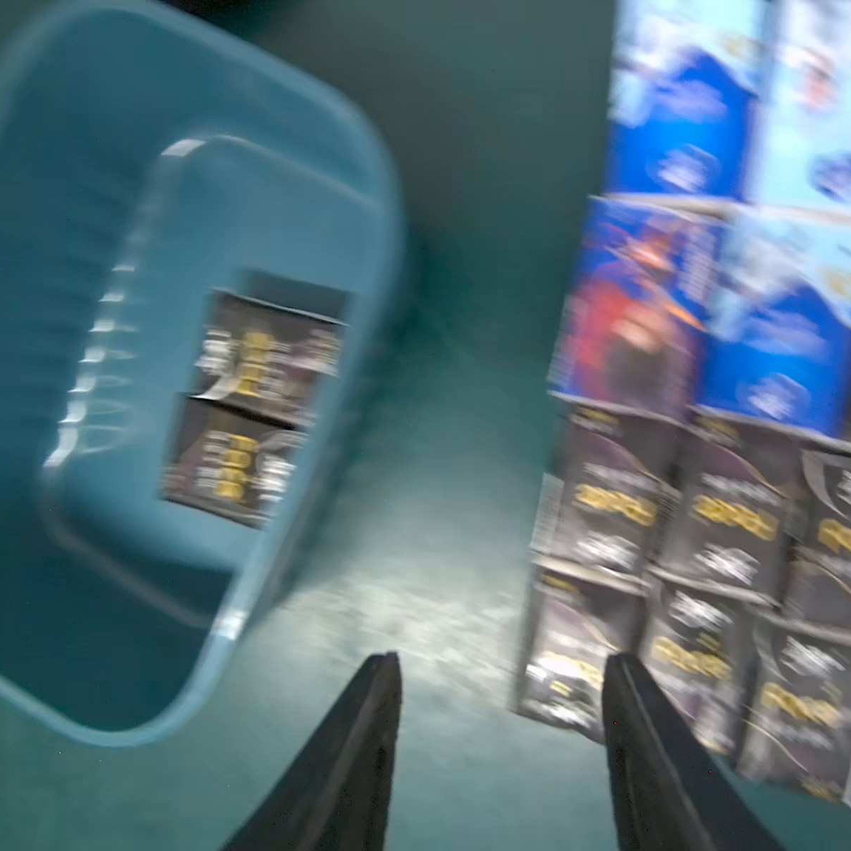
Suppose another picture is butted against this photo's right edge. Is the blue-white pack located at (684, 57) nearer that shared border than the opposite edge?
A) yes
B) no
A)
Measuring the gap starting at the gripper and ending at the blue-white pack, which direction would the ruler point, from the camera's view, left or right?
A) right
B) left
A)
